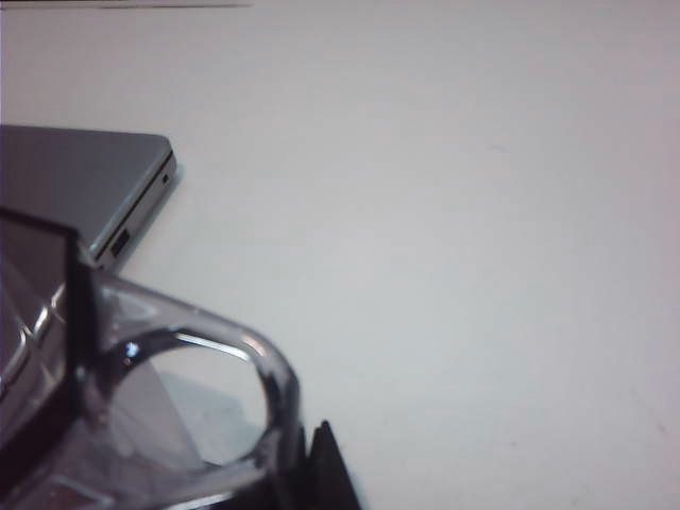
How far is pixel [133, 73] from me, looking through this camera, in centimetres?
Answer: 34.3 centimeters
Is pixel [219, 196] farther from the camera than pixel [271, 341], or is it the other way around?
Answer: pixel [219, 196]
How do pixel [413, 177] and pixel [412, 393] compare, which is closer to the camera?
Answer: pixel [412, 393]
